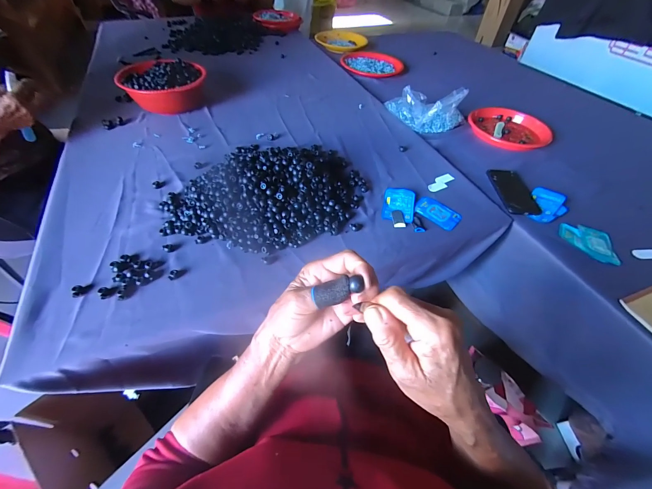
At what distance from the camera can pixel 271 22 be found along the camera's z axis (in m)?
1.448

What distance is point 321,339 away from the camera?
27.5 centimetres

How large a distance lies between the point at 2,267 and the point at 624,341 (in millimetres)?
1587

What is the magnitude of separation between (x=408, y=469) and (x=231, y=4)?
6.530 ft

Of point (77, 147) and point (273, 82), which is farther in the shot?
point (273, 82)

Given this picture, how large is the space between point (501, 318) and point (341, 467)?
67.0 centimetres

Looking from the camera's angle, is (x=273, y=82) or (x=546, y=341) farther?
(x=273, y=82)

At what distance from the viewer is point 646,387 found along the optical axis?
1.627ft

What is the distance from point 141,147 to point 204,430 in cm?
71.4

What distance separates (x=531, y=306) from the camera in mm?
658

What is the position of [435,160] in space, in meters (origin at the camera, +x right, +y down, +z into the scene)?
(0.287, -0.219, 0.740)

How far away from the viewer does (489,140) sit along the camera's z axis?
0.840 m

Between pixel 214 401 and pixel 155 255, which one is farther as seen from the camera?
pixel 155 255

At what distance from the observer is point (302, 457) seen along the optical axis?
0.238 metres

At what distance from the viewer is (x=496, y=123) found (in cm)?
90.0

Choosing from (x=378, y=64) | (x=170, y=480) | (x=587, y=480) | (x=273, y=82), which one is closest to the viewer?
(x=170, y=480)

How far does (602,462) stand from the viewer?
577mm

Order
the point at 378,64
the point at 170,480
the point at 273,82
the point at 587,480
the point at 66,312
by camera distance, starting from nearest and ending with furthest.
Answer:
the point at 170,480 → the point at 66,312 → the point at 587,480 → the point at 273,82 → the point at 378,64

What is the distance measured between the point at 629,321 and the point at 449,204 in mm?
365

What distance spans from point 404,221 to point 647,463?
24.44 inches

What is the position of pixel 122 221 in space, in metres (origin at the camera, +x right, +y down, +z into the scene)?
(-0.404, -0.046, 0.564)

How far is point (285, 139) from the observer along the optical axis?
2.537 ft

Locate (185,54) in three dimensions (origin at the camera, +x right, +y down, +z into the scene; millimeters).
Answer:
(-576, -778, 1162)
